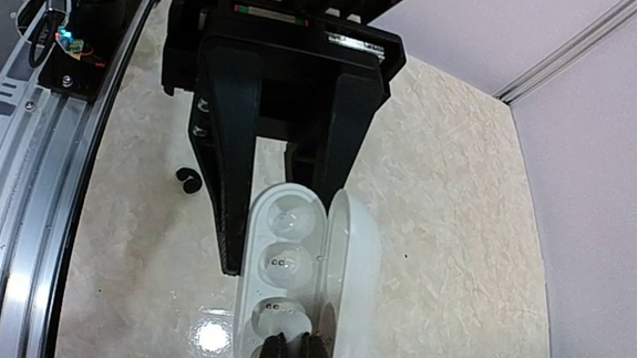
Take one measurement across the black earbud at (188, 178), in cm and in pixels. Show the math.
True span ≈ 2.7 cm
Opposite edges: (182, 167), (196, 191)
Span in pixels = √((196 − 182)² + (191 − 167)²) = 28 px
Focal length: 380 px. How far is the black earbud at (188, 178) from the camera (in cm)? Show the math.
Depth = focal length × true span ÷ span in pixels = 380 × 2.7 ÷ 28 = 36.6 cm
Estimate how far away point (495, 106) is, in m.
0.683
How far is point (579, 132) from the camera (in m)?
0.558
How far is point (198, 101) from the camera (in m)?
0.153
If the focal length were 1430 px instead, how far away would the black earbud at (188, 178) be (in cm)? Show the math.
Depth = focal length × true span ÷ span in pixels = 1430 × 2.7 ÷ 28 = 137.9 cm
